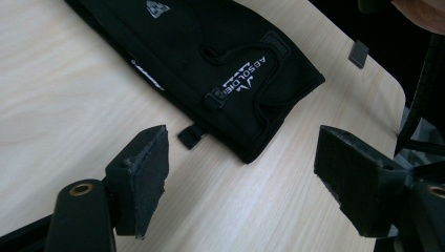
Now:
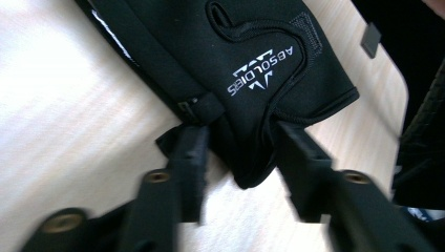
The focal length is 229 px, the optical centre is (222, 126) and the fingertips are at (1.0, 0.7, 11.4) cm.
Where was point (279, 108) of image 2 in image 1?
[263, 99]
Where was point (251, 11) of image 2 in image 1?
[230, 42]
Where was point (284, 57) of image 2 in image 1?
[260, 64]
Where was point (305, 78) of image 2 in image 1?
[280, 75]
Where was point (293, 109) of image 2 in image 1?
[274, 98]
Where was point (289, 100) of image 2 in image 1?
[270, 92]
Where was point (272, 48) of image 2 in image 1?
[249, 61]
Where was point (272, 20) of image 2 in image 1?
[246, 43]
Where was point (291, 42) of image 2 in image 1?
[263, 53]
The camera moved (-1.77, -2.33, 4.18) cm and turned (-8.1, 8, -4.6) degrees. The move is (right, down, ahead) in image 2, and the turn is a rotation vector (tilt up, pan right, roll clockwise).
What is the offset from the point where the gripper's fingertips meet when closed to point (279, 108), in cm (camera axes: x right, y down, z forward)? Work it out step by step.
Same point in image 1: (263, 99)
Lens distortion: small
Without the rotation = (263, 99) rotated by (8.1, -8, 4.6) degrees = (235, 68)
Disparity in x = 235 - 279 = -44 px
Pixels from centre = 235 - 222 = 13 px
Depth = (focal length · move right - pixels from centre · move ahead) / disparity = (229 · (-1.77) - 13 · 4.18) / (-44) = (-405.33 - 54.34) / (-44) = -459.67 / (-44) = 10.4 cm
Right of the camera = (x - centre x) · depth / focal length = (279 - 222) · 10.4 / 229 = 2.6 cm
Down from the camera = (y - centre y) · depth / focal length = (108 - 126) · 10.4 / 229 = -0.8 cm
From the fingertips = (right, down, depth) - fingertips = (2.6, -0.8, 10.4) - (1.0, 0.7, 11.4) = (1.6, -1.5, -1.0) cm
Between the fingers? maybe
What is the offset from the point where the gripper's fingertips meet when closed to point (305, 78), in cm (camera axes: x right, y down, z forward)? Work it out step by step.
Same point in image 1: (280, 75)
Lens distortion: small
Without the rotation = (280, 75) rotated by (8.1, -8, 4.6) degrees = (254, 45)
Disparity in x = 254 - 305 = -51 px
Pixels from centre = 254 - 222 = 32 px
Depth = (focal length · move right - pixels from centre · move ahead) / disparity = (229 · (-1.77) - 32 · 4.18) / (-51) = (-405.33 - 133.76) / (-51) = -539.09 / (-51) = 10.6 cm
Right of the camera = (x - centre x) · depth / focal length = (305 - 222) · 10.6 / 229 = 3.8 cm
Down from the camera = (y - centre y) · depth / focal length = (78 - 126) · 10.6 / 229 = -2.2 cm
From the fingertips = (right, down, depth) - fingertips = (3.8, -2.2, 10.6) - (1.0, 0.7, 11.4) = (2.8, -2.9, -0.8) cm
Between the fingers? no
